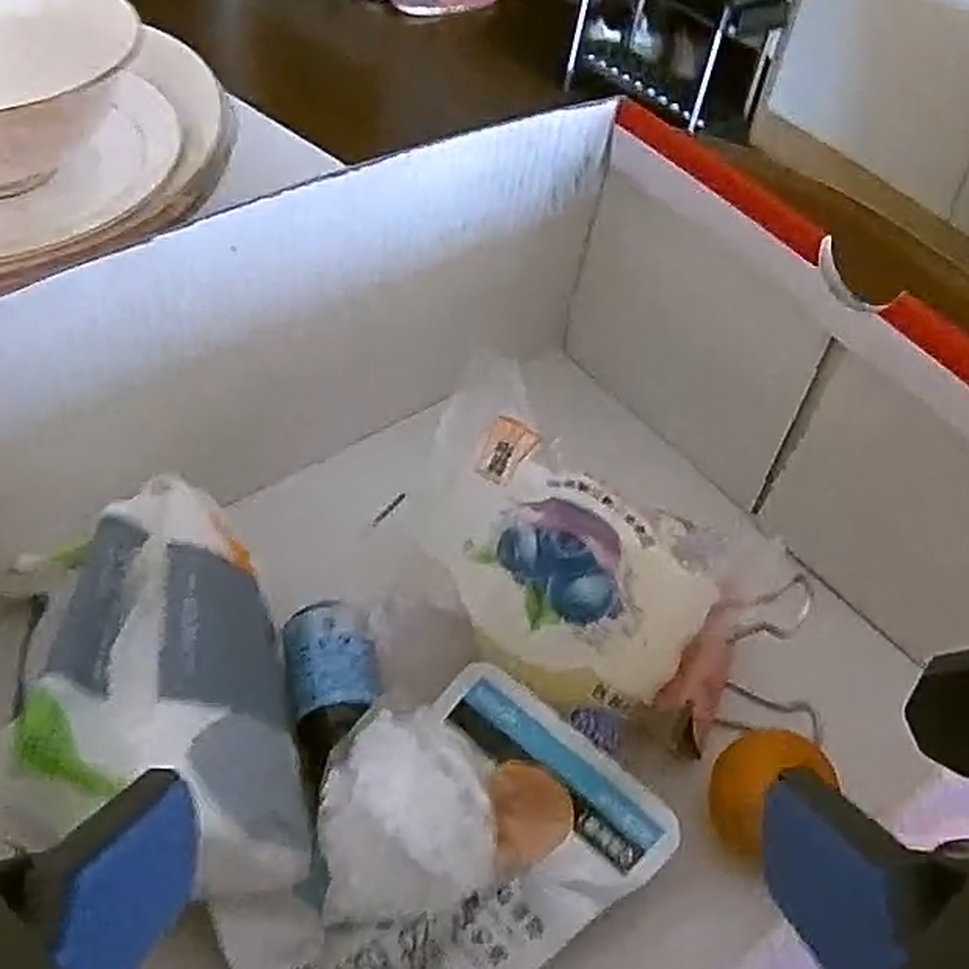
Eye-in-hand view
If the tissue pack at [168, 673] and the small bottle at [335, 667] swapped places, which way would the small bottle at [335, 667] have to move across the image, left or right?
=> left
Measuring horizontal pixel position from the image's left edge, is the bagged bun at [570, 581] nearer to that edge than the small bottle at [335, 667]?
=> no
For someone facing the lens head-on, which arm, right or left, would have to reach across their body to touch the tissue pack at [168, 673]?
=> left
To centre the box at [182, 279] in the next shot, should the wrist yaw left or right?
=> left
